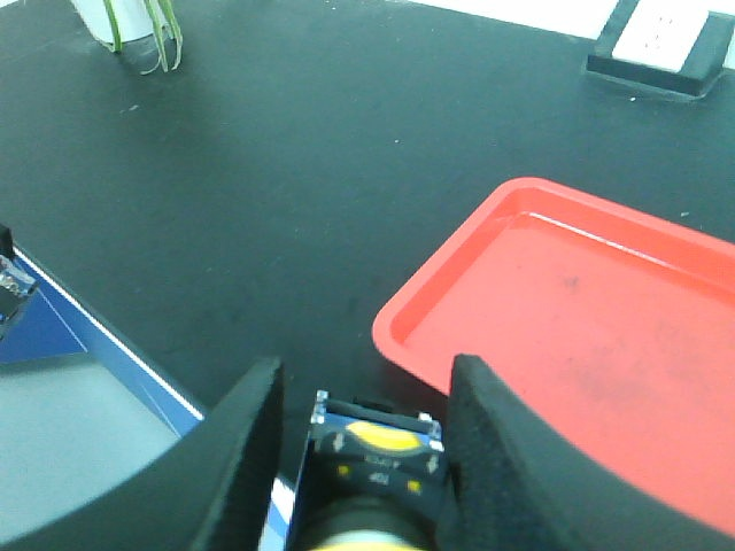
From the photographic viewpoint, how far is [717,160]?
0.630m

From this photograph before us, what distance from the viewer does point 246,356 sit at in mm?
516

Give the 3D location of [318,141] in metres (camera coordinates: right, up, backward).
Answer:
(-0.065, 0.151, -0.744)

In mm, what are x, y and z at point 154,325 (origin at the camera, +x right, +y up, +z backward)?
(-209, -67, -556)

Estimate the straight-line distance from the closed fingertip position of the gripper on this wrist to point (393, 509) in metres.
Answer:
0.024

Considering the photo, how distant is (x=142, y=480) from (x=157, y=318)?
521mm

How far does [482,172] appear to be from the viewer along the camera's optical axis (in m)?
0.660

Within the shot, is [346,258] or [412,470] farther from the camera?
[346,258]

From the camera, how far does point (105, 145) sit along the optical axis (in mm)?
799

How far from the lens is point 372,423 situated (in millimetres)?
131

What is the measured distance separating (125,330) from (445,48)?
0.626 metres

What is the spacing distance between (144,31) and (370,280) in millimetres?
748

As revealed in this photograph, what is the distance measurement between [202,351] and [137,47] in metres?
0.716

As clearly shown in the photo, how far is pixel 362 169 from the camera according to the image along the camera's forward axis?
69.2cm

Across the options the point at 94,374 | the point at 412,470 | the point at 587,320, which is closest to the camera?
the point at 412,470

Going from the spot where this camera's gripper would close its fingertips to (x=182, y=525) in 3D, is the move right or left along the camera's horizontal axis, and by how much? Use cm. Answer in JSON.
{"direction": "left", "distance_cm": 2.0}

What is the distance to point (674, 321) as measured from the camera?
48.5cm

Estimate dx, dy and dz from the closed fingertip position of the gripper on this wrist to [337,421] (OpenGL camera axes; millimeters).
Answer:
(-7, -6, -5)

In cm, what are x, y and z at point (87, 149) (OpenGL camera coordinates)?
(-39.0, 14.9, -79.5)

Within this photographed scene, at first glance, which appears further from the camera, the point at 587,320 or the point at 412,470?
the point at 587,320

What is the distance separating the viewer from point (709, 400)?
433mm

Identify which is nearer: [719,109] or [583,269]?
[583,269]

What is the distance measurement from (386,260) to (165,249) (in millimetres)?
249

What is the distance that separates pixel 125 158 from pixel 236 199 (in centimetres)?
20.1

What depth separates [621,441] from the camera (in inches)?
16.48

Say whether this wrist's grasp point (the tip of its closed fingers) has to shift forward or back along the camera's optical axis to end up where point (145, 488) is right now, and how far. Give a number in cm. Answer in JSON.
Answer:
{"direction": "back", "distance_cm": 5.0}

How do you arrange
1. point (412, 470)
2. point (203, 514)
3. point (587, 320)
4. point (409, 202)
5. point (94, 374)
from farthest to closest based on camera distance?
point (94, 374) → point (409, 202) → point (587, 320) → point (412, 470) → point (203, 514)
